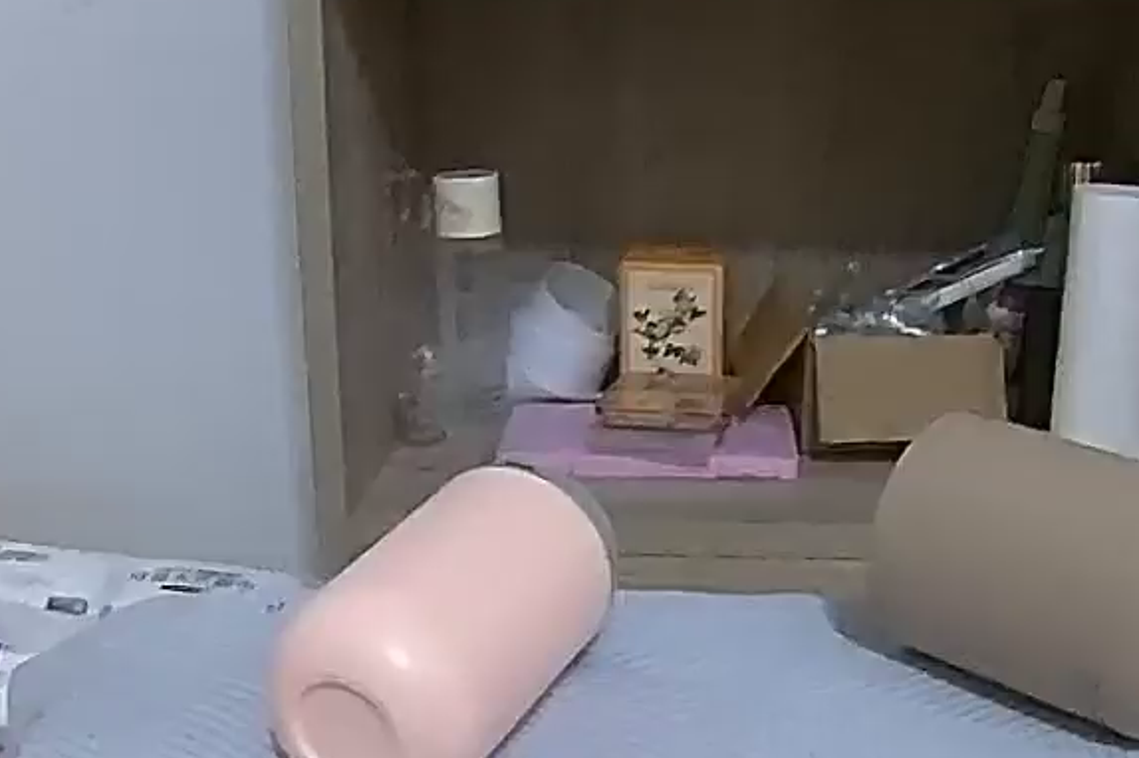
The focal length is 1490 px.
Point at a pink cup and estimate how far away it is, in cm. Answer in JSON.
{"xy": [443, 633], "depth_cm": 36.7}
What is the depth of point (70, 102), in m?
1.095
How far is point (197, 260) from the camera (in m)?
1.134
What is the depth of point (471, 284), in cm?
90.8
